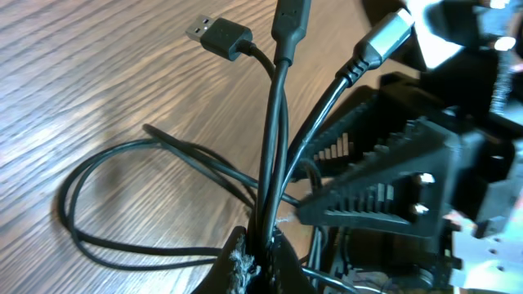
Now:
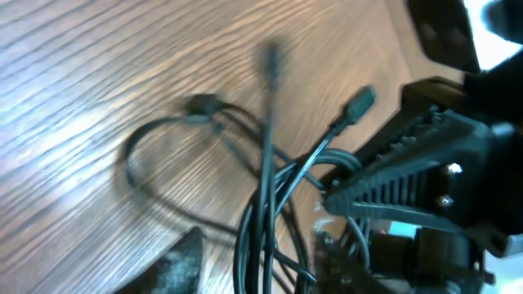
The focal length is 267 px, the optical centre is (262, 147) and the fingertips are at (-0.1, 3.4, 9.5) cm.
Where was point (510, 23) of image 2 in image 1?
[448, 26]
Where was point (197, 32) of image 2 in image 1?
[164, 36]
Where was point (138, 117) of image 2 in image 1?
[105, 125]
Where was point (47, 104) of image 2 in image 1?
[4, 115]
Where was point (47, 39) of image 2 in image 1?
[2, 47]
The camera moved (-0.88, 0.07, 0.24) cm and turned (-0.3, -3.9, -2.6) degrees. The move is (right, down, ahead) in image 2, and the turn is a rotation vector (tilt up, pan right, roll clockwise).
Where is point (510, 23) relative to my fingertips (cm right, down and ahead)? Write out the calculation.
In image 1: (448, 26)
Lens distortion: small
Without the rotation = (448, 26) rotated by (0.3, 3.9, 2.6) degrees = (483, 27)
Parallax in x = 483 - 510 = -27 px
Pixels from centre = 483 - 262 = 221 px
Depth = (focal length · move right - pixels from centre · move ahead) / parallax = (267 · (-0.88) - 221 · 0.24) / (-27) = (-234.96 - 53.04) / (-27) = -288 / (-27) = 10.7 cm
Right of the camera ≈ 10.1 cm
Down from the camera ≈ -5.1 cm
Offset = (right, down, depth) - fingertips = (10.1, -5.1, 10.7) - (-0.1, 3.4, 9.5) = (10.2, -8.5, 1.2) cm
Is that point where the fingertips would close? no
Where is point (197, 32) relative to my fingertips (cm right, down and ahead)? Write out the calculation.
In image 1: (164, 36)
Lens distortion: small
Without the rotation = (164, 36) rotated by (0.3, 3.9, 2.6) degrees = (189, 33)
Parallax in x = 189 - 197 = -8 px, too small to triangulate
Estimated depth ≈ 27.6 cm
Right of the camera ≈ -6.8 cm
Down from the camera ≈ -12.1 cm
Offset = (right, down, depth) - fingertips = (-6.8, -12.1, 27.6) - (-0.1, 3.4, 9.5) = (-6.7, -15.5, 18.1) cm
Is that point where the fingertips would close? no
